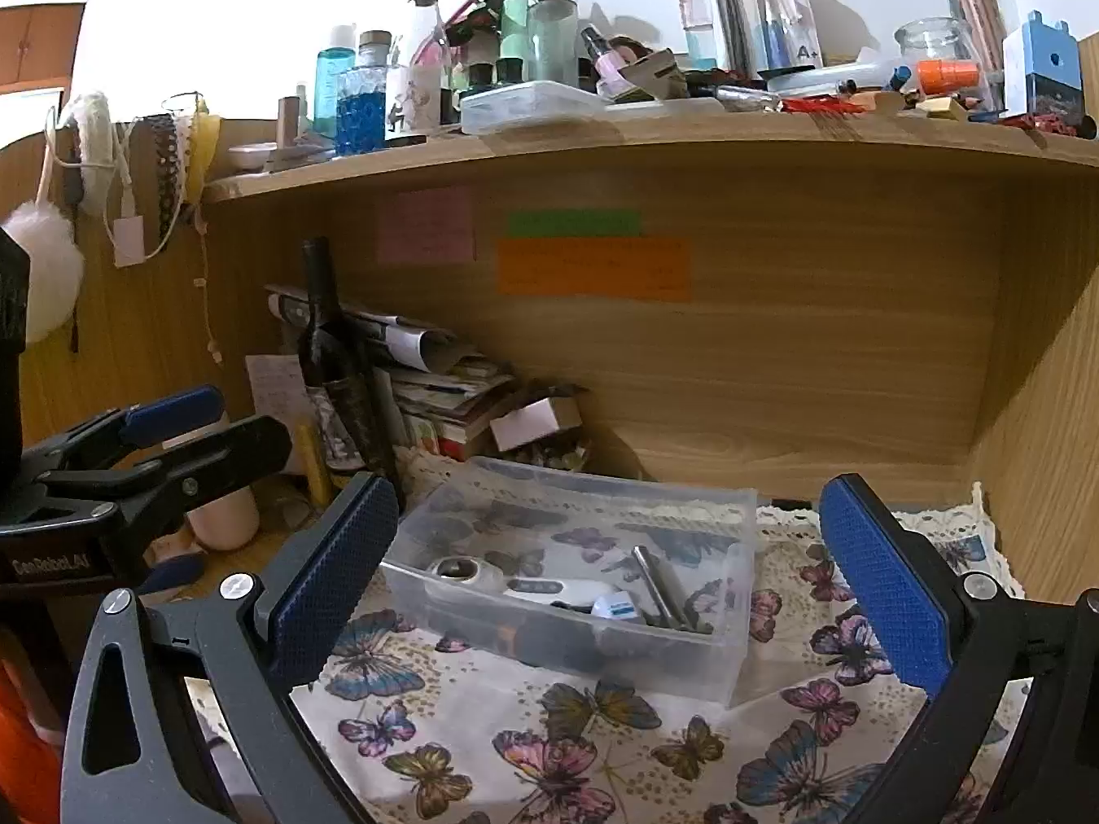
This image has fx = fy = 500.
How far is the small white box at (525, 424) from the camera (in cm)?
52.3
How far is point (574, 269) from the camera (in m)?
0.510
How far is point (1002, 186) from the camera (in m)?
0.343
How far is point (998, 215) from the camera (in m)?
0.356
